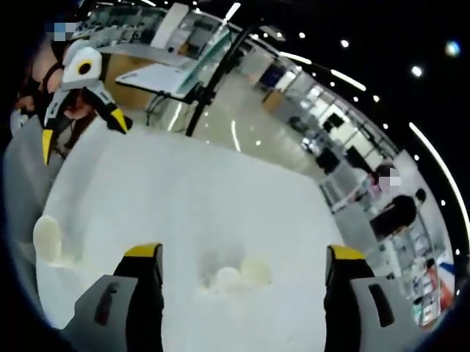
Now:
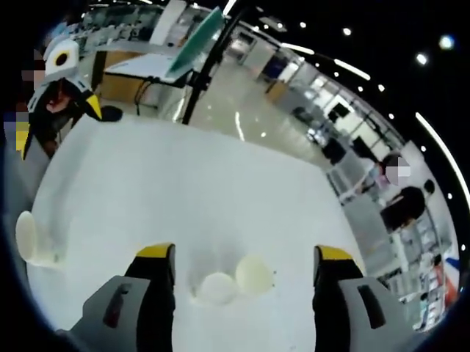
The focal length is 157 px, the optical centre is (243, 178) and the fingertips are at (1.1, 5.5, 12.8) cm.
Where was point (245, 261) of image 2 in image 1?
[246, 261]
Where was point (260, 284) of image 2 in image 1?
[260, 280]
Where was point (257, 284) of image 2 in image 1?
[258, 279]
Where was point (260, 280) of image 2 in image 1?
[260, 276]
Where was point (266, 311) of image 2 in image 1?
[265, 306]
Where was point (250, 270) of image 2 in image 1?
[251, 270]
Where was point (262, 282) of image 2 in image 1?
[262, 278]
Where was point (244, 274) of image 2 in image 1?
[247, 271]
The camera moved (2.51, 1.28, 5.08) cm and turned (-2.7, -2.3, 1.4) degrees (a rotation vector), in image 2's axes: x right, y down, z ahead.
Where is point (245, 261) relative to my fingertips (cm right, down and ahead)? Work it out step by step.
Match in image 1: (246, 261)
Lens distortion: too large to triangulate
Depth by eye ≈ 22.6 cm
Right of the camera ≈ 0.3 cm
Down from the camera ≈ 13.2 cm
Offset = (right, down, depth) − fingertips = (0.3, 13.2, 22.6) − (1.1, 5.5, 12.8) = (-0.8, 7.7, 9.8) cm
Would closing now pinch that exact spot? no
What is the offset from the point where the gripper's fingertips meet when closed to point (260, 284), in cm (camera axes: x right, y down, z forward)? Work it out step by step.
Match in image 1: (260, 280)
Lens distortion: too large to triangulate
Depth by eye ≈ 20.7 cm
Right of the camera ≈ 2.7 cm
Down from the camera ≈ 17.0 cm
Offset = (right, down, depth) − fingertips = (2.7, 17.0, 20.7) − (1.1, 5.5, 12.8) = (1.6, 11.5, 7.9) cm
Would closing now pinch that exact spot? no
